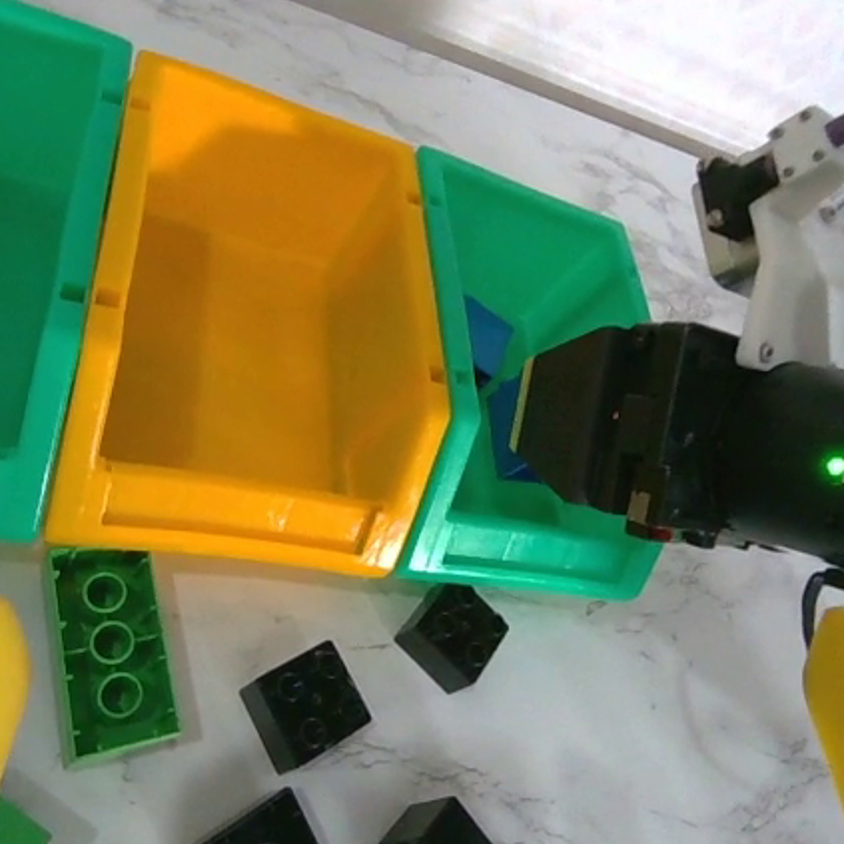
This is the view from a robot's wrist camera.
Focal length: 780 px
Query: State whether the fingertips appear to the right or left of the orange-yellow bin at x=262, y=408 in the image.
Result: right
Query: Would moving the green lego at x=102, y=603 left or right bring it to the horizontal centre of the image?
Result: right
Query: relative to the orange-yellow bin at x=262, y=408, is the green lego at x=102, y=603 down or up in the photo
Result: down
